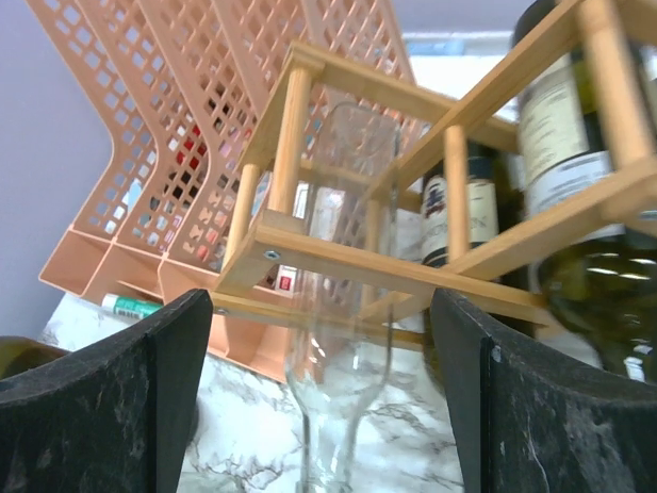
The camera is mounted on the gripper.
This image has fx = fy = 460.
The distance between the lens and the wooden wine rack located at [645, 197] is one hundred fifty-nine millimetres.
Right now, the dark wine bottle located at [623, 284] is one hundred forty-six millimetres from the gripper tips.
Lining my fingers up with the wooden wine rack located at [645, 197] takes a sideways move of one hundred twelve millimetres to the right.
